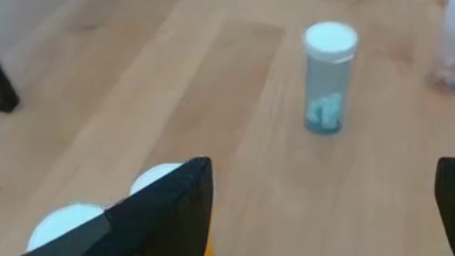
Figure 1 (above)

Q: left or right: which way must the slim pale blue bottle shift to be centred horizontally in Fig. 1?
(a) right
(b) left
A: b
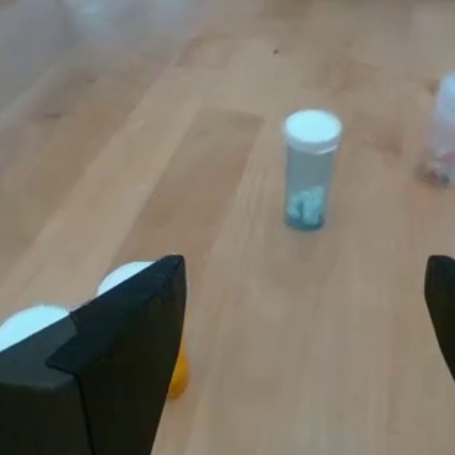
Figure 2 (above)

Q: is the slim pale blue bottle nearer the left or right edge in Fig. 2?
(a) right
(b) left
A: a
